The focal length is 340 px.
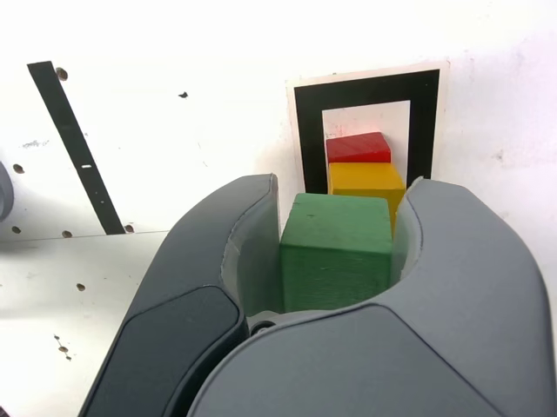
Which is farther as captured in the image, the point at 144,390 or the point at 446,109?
the point at 446,109

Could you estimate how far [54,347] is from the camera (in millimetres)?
409

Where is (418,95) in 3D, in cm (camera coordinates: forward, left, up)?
(23.3, -9.8, 7.8)

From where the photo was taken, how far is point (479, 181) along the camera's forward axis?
259 millimetres

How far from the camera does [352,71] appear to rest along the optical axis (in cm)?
22.9

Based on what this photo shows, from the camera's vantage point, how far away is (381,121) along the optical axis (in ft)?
0.798

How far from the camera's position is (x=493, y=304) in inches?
2.37

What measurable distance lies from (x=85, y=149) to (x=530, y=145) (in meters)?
0.340

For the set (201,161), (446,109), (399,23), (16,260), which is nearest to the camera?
(399,23)

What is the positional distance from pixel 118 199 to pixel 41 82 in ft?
0.340

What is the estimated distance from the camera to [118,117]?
259 millimetres

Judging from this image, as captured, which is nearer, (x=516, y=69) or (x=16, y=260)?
(x=516, y=69)

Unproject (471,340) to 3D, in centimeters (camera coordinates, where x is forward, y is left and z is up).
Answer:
(5.5, -3.2, -2.1)

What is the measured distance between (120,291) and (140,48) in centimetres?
24.0

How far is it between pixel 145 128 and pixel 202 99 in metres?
0.052

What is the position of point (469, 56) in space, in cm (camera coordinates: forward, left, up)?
(21.8, -12.6, 9.9)

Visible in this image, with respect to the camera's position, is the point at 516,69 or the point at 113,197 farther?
the point at 113,197

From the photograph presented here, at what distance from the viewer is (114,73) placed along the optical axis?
0.797 feet

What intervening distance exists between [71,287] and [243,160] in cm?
24.1

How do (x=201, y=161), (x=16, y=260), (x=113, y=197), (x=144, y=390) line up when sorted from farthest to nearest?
(x=16, y=260), (x=113, y=197), (x=201, y=161), (x=144, y=390)

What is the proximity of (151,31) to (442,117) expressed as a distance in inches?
8.24

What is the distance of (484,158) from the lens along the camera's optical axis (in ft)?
0.821

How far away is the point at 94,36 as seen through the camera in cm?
23.2
